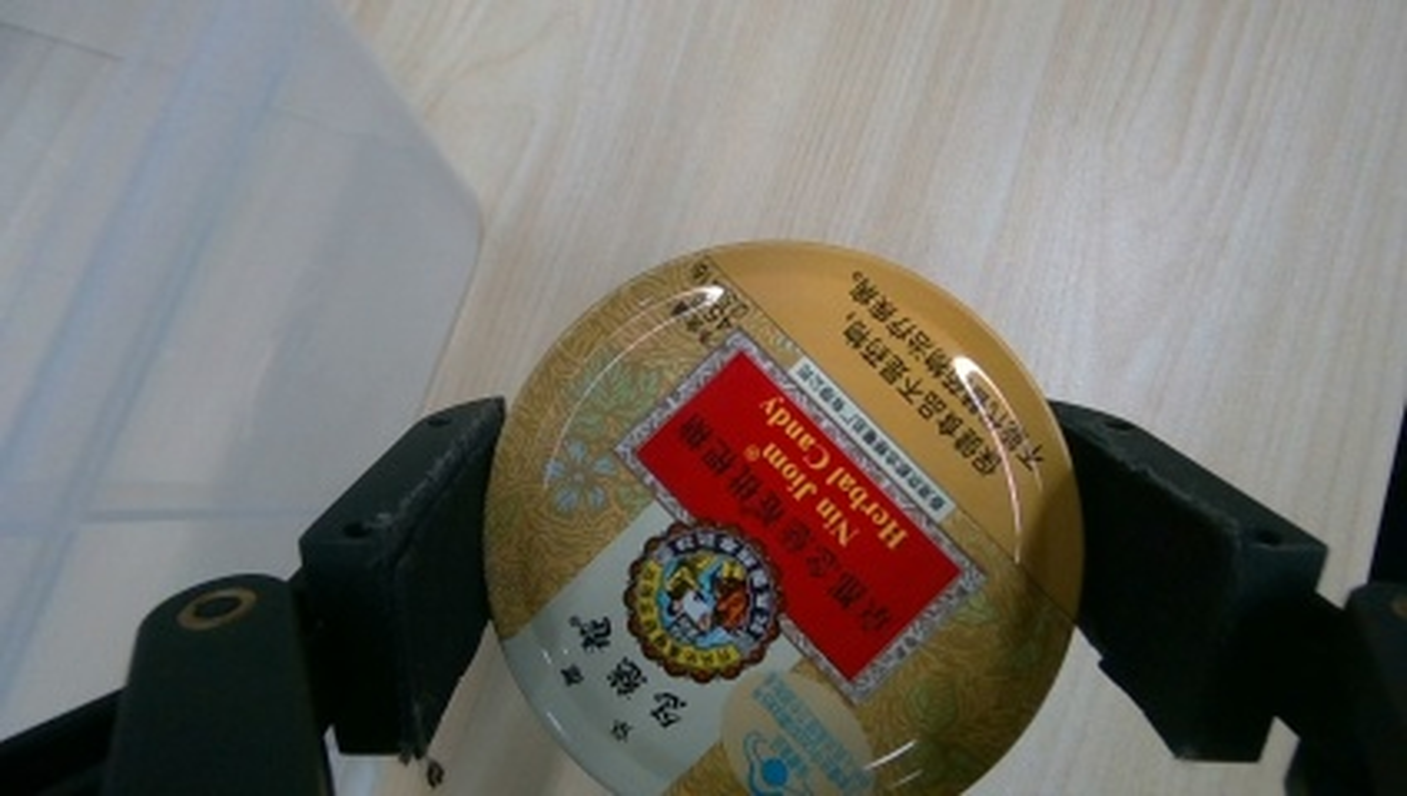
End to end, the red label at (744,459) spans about 3.4 centimeters.
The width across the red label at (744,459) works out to 1.4 centimeters.
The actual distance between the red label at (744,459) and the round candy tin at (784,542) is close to 1.0 centimeters.
